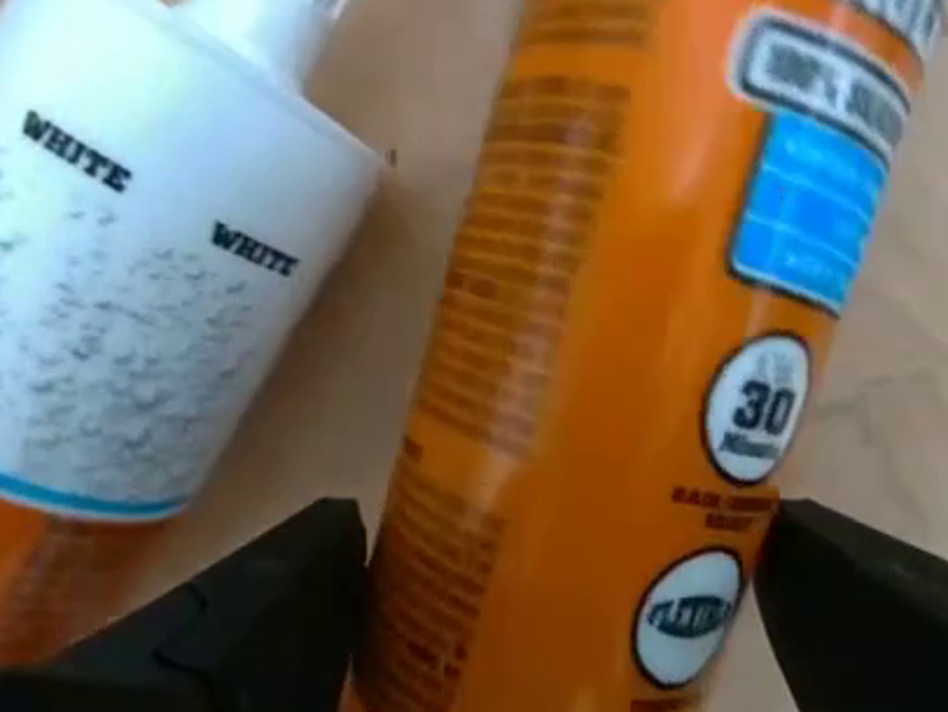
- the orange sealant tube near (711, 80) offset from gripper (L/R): Right by 12 millimetres.
